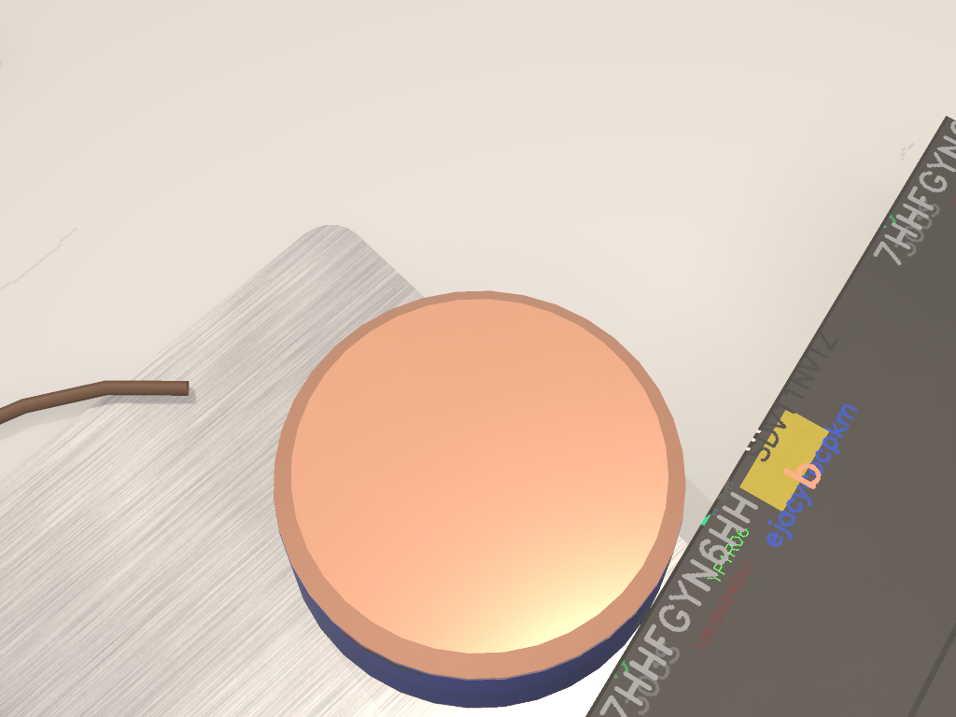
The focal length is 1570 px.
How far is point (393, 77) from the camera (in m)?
0.402
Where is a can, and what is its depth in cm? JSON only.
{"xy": [479, 497], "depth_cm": 31.7}
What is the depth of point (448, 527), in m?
0.314
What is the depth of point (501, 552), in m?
0.312
